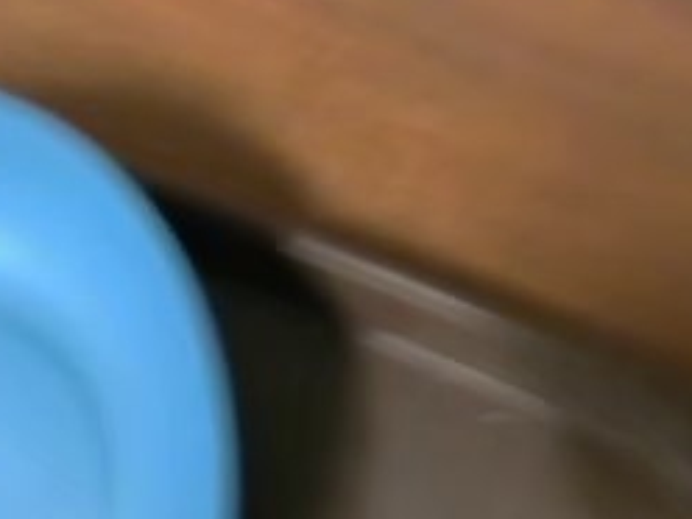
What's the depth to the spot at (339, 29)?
25.4 centimetres.
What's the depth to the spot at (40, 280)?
23.4 centimetres.
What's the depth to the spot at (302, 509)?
20.8 centimetres.
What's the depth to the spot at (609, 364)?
20.8 centimetres.
